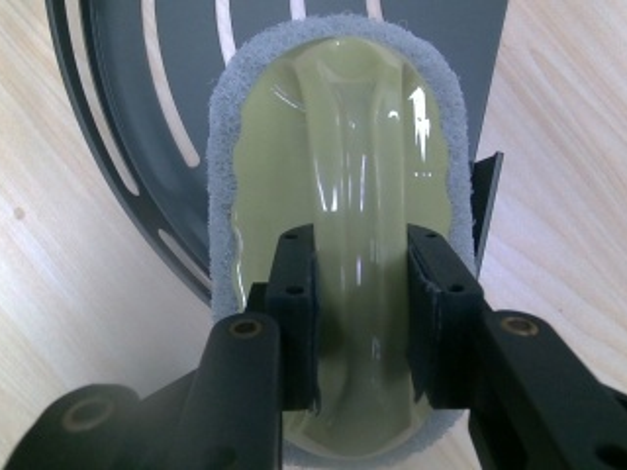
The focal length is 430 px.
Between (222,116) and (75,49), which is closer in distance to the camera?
(222,116)

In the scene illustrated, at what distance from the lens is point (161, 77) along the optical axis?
23.0 centimetres

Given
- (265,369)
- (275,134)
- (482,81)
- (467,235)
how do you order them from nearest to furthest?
1. (265,369)
2. (275,134)
3. (467,235)
4. (482,81)

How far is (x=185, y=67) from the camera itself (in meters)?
0.229

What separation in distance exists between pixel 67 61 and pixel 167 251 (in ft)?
0.321

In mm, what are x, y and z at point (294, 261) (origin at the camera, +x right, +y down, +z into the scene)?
(-4, 5, 85)

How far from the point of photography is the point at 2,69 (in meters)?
0.236

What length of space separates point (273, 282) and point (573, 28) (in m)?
0.234

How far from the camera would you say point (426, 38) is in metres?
0.224

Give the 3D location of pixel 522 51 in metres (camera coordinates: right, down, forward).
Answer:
(0.111, -0.097, 0.222)

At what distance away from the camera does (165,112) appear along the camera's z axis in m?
0.231

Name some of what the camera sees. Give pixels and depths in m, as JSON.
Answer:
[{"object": "scrubber", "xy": [343, 185], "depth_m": 0.090}]

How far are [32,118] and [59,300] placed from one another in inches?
4.02

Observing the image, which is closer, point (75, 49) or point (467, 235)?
point (467, 235)

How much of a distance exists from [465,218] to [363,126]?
59 mm

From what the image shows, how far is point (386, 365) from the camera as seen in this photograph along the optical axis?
3.55 inches

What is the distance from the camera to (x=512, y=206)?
0.748 ft

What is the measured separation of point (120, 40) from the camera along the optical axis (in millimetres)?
228
